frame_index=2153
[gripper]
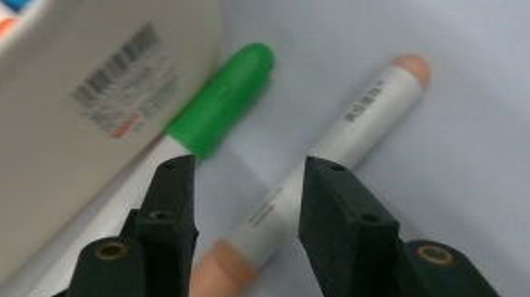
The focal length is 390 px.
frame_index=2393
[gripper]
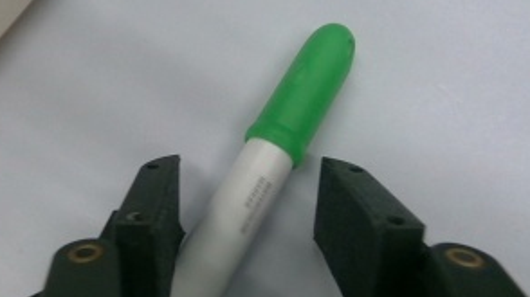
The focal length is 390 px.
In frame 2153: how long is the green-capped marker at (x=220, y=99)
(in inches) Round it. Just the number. 2
